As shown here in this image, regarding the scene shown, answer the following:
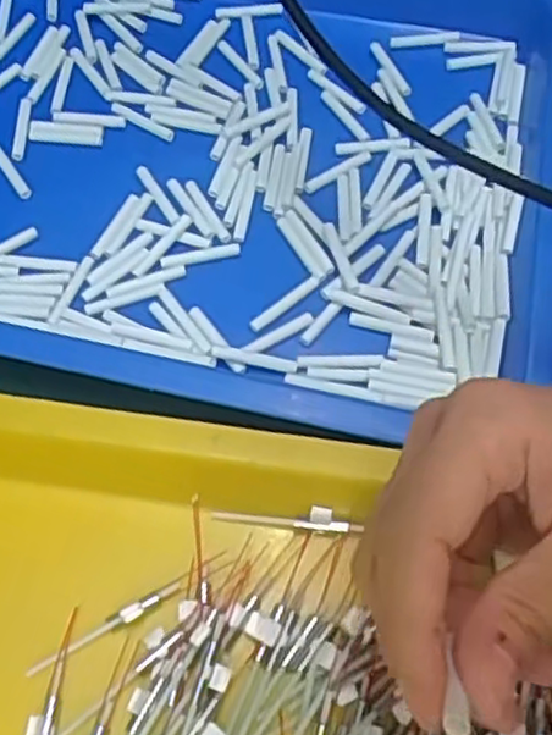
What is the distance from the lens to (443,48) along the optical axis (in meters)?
0.432

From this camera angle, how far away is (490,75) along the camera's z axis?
42.0 centimetres

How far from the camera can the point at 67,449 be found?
31.7cm

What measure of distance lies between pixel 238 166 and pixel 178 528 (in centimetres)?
17.0

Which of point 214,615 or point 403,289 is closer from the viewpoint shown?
point 214,615

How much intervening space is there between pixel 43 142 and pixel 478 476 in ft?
0.966

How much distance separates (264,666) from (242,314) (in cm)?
14.0

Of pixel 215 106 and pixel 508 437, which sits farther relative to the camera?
pixel 215 106

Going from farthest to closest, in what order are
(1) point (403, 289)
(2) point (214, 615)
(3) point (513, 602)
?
(1) point (403, 289)
(2) point (214, 615)
(3) point (513, 602)

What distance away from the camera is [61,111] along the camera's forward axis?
16.10 inches

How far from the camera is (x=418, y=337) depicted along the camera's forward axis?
35.9cm

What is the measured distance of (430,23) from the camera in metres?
0.434

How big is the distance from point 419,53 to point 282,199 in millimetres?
122

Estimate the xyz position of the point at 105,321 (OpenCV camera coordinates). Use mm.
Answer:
(-74, -20, 363)

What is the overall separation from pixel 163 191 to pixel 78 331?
81 mm

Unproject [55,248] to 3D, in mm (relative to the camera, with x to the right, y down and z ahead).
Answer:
(-100, -54, 378)

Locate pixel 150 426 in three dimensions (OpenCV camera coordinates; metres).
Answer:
(-0.047, 0.021, 0.317)

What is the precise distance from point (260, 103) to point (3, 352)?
0.181 metres

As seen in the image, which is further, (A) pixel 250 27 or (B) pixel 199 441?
(A) pixel 250 27

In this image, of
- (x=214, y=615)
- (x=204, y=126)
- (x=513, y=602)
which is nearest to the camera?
(x=513, y=602)

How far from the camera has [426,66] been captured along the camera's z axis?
42.7 cm

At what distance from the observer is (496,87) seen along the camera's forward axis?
414mm

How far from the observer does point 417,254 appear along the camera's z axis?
378 mm
